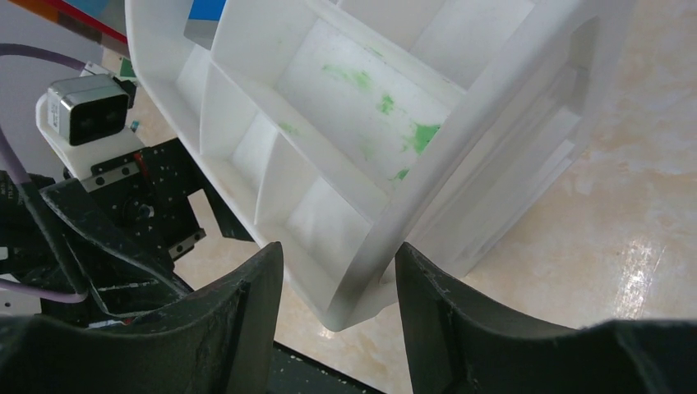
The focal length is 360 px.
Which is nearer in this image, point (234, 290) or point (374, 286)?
point (234, 290)

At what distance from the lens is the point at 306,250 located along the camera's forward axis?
0.627ft

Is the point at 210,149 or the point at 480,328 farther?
the point at 210,149

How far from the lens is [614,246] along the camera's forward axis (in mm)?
286

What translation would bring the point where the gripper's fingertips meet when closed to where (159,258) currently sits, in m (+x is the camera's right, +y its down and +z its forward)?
(-0.146, 0.027, 0.130)

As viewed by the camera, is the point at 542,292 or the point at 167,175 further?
the point at 542,292

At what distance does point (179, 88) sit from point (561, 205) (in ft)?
1.061

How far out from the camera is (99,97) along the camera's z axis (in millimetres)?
236

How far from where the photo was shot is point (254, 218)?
0.654ft

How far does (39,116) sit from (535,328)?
309mm

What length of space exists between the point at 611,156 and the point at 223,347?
0.334 metres

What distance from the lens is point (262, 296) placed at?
0.108 m

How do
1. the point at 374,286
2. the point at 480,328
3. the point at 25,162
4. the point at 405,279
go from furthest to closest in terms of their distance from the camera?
the point at 25,162
the point at 374,286
the point at 405,279
the point at 480,328

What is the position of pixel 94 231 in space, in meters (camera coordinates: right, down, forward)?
(-0.166, 0.021, 0.230)

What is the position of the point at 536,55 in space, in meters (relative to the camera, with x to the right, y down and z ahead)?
(0.049, -0.037, 0.091)

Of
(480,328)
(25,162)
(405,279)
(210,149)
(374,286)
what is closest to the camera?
(480,328)

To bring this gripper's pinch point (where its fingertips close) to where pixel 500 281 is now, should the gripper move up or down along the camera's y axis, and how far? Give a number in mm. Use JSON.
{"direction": "down", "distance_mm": 56}

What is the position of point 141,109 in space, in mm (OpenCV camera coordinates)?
(-387, -168, 659)

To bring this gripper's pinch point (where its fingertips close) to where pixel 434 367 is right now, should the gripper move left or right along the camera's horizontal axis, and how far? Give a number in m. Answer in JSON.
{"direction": "right", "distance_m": 0.025}

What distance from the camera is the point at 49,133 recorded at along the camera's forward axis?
0.793ft

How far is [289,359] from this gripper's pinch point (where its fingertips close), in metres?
0.347

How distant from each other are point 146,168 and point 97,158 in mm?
33

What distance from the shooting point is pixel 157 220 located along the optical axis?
0.948 feet

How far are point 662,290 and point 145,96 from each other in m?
0.779

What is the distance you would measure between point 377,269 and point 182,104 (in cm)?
19.4

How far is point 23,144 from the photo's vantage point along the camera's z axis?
705 millimetres

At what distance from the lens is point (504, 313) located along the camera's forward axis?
7.7 cm
